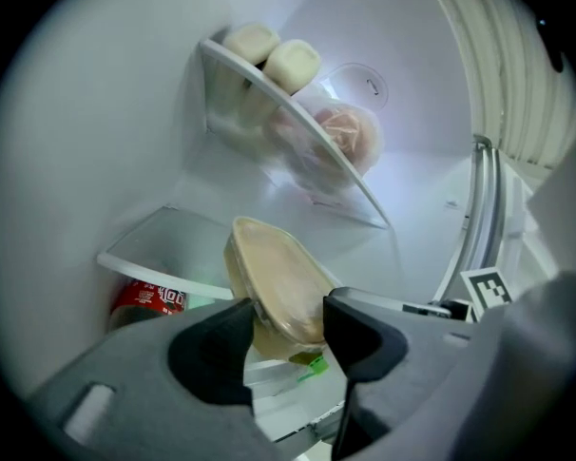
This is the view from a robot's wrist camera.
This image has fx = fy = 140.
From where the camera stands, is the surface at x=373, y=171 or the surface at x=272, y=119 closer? That would be the surface at x=272, y=119.
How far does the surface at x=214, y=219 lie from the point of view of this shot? 36.5 centimeters or so.
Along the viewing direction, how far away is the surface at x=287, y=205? The depth is 45.6 centimeters.
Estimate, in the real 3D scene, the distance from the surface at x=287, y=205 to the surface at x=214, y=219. Roughly 22.3 centimeters.
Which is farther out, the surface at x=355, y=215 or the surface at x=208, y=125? The surface at x=355, y=215 lies farther out.
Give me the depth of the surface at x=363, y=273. I'd say 29.6 centimeters.
